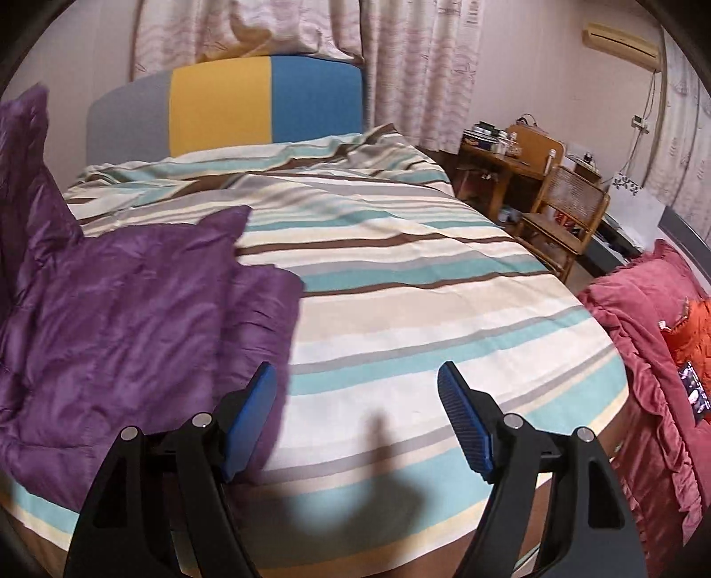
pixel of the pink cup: not found
